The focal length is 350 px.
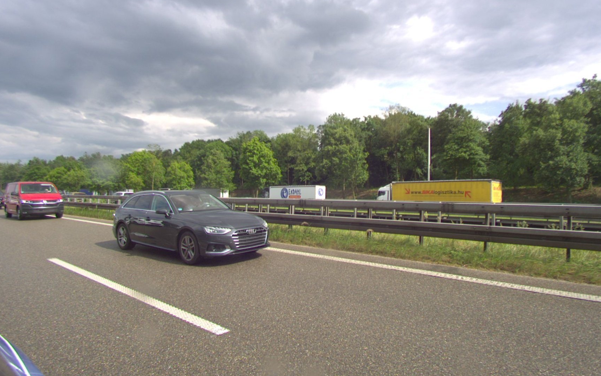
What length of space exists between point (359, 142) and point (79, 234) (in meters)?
67.6

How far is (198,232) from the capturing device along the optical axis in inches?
265

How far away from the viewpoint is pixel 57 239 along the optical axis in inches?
425

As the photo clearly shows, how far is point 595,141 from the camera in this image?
4253 cm

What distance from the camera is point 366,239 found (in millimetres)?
9000

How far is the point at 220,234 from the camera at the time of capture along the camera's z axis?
23.0 feet

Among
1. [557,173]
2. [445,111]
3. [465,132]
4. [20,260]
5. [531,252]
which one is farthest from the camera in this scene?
[445,111]

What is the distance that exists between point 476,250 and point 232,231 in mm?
4887

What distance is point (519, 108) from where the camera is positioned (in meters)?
52.1

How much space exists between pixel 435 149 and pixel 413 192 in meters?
15.3

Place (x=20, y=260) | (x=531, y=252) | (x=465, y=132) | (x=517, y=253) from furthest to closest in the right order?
(x=465, y=132), (x=20, y=260), (x=531, y=252), (x=517, y=253)

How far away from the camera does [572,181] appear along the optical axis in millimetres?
38150

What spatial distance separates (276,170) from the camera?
184ft

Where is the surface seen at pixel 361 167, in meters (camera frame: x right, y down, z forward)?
(7.09, -2.38, 40.79)

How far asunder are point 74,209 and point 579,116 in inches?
1967

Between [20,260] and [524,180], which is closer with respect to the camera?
[20,260]

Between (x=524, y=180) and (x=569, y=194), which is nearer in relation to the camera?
(x=569, y=194)

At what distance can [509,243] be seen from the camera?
653 cm

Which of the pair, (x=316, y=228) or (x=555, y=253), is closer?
(x=555, y=253)

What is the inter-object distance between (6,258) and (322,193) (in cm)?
5756

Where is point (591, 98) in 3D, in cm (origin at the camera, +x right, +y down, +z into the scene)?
(3640, -1090, 4414)

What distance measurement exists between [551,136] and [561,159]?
2.76 metres

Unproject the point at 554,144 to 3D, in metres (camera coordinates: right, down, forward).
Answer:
(27.62, -4.56, 38.33)
